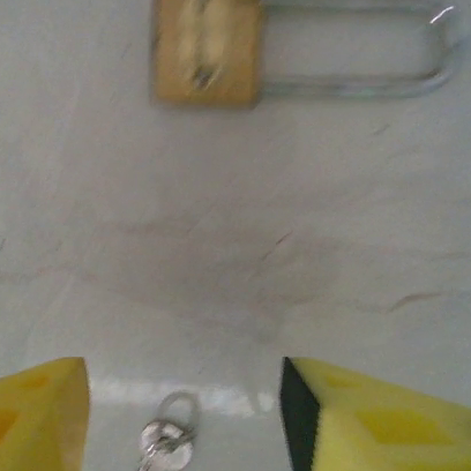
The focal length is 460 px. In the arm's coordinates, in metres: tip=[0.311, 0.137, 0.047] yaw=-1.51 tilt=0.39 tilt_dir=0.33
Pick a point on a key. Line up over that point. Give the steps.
Key: pixel (165, 448)
Where the gripper would land: (198, 324)
Offset right in the picture ≈ -0.010 m
Offset up in the picture ≈ -0.039 m
Picture right, in the arm's axes = (cos(yaw), sin(yaw)) = (cos(-1.51), sin(-1.51)) = (0.061, -0.998)
Picture up, in the arm's axes = (-sin(yaw), cos(yaw)) = (0.998, 0.061)
Move = offset right × picture right + offset up × picture up = -0.010 × (0.061, -0.998) + (-0.039) × (0.998, 0.061) = (-0.040, 0.008) m
Target = tip + move = (0.311, 0.137) + (-0.040, 0.008) = (0.271, 0.145) m
Length of the move = √((-0.040)² + 0.008²) = 0.041 m
Lined up already (within 0.02 m)? 0.041 ≥ 0.02, so no
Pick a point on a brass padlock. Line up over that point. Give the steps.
Brass padlock: pixel (207, 38)
Where the gripper would land: (198, 324)
Offset right in the picture ≈ 0.004 m
Offset up in the picture ≈ 0.073 m
Picture right, in the arm's axes = (cos(yaw), sin(yaw)) = (cos(-1.51), sin(-1.51)) = (0.061, -0.998)
Picture up, in the arm's axes = (-sin(yaw), cos(yaw)) = (0.998, 0.061)
Move = offset right × picture right + offset up × picture up = 0.004 × (0.061, -0.998) + 0.073 × (0.998, 0.061) = (0.073, 0.000) m
Target = tip + move = (0.311, 0.137) + (0.073, 0.000) = (0.384, 0.137) m
Length of the move = √(0.073² + 0.000²) = 0.073 m
Lined up already (within 0.02 m)? 0.073 ≥ 0.02, so no
